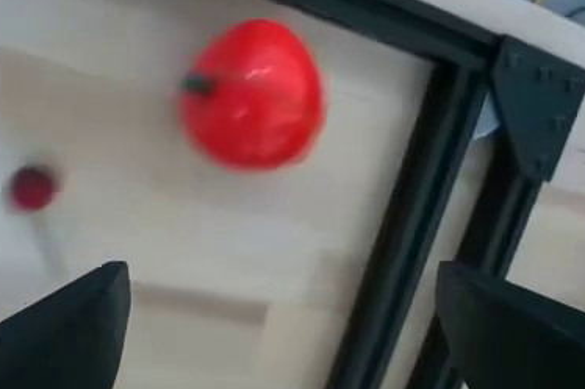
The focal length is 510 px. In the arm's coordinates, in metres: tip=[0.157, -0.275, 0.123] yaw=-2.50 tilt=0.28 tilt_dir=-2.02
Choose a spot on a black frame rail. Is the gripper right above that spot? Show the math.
Black frame rail: at (399, 255)
Spot straight below the gripper: (199, 172)
Error right in the image ≈ 0.098 m
Error up in the image ≈ -0.043 m
Image right, in the arm's axes = (cos(yaw), sin(yaw)) = (cos(-2.50), sin(-2.50)) = (-0.801, -0.598)
Image up, in the arm's axes = (-sin(yaw), cos(yaw)) = (0.598, -0.801)
Move = error right × image right + error up × image up = 0.098 × (-0.801, -0.598) + (-0.043) × (0.598, -0.801) = (-0.104, -0.024) m
Target = tip + move = (0.157, -0.275) + (-0.104, -0.024) = (0.053, -0.299) m
Distance to move = √((-0.104)² + (-0.024)²) = 0.107 m
Lined up (within 0.02 m)? 0.107 ≥ 0.02, so no
